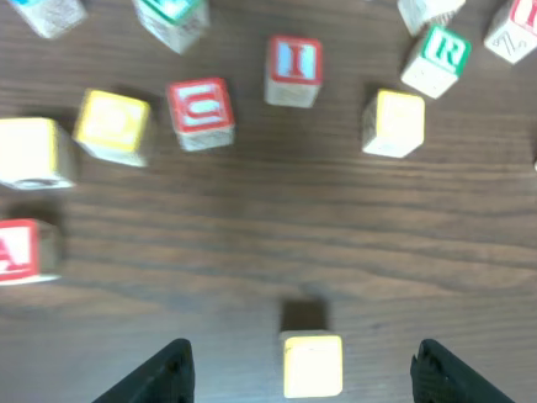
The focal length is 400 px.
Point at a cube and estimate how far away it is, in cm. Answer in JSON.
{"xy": [441, 49], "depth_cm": 25.6}
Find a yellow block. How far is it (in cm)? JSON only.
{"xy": [313, 351], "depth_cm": 21.4}
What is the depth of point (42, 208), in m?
0.229
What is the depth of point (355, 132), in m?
0.270
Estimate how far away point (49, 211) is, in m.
0.229
